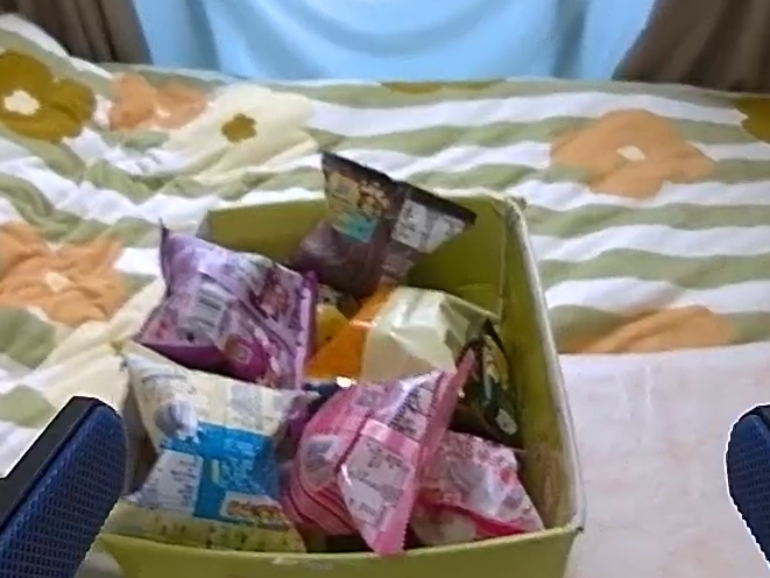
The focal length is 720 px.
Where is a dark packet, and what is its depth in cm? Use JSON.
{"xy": [379, 223], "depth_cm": 50.7}
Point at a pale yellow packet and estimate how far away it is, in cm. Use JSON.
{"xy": [417, 328], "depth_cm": 45.2}
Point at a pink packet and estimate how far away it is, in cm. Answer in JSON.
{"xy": [383, 467], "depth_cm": 33.9}
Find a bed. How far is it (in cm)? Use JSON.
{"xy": [665, 215], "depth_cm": 109.6}
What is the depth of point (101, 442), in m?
0.099
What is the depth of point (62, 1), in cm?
145.3
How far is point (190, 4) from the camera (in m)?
1.655
